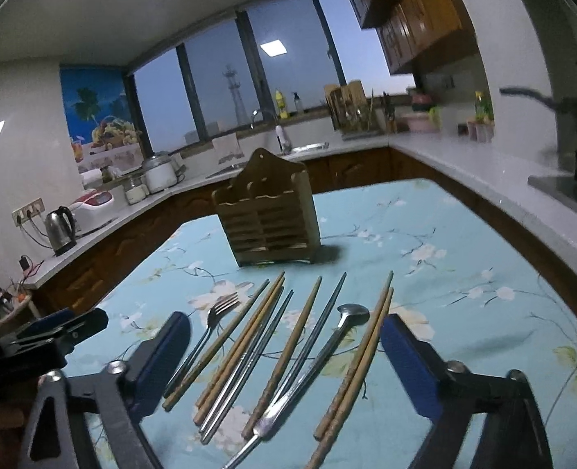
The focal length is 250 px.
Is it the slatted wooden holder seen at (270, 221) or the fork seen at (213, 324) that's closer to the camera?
The fork.
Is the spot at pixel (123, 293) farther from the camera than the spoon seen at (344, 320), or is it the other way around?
The spot at pixel (123, 293).
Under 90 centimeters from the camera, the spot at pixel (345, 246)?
Yes.
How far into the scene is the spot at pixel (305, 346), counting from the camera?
23.9 centimeters.
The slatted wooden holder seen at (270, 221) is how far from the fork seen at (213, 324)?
17.5 centimeters.
